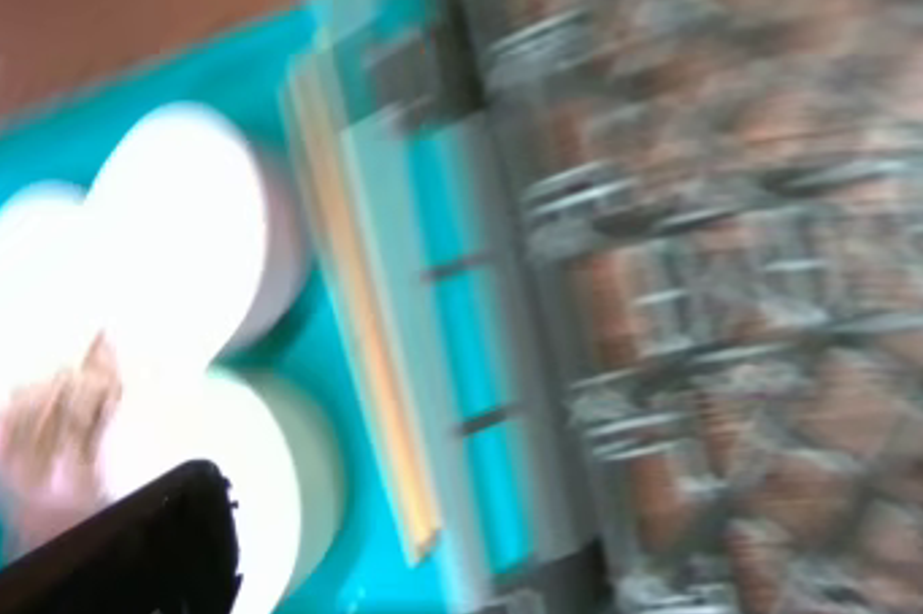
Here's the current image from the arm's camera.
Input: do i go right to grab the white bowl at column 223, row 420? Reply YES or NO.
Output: NO
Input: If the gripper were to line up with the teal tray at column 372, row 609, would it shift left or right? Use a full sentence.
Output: The teal tray at column 372, row 609 lies to the gripper's left.
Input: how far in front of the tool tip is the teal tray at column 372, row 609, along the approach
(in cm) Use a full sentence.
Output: Moving straight along its axis, the tool tip reaches the level of the teal tray at column 372, row 609 after 21.9 cm.
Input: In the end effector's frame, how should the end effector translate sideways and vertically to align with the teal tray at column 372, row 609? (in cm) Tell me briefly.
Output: Move the gripper 10.1 cm left and 27.7 cm down.
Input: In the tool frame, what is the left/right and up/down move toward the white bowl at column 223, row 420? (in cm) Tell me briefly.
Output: You'd move 17.2 cm left and 19.9 cm down.
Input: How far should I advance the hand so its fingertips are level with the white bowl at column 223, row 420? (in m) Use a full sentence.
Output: Depth-wise, along the approach, the white bowl at column 223, row 420 lies in front of the fingers by 0.258 m.
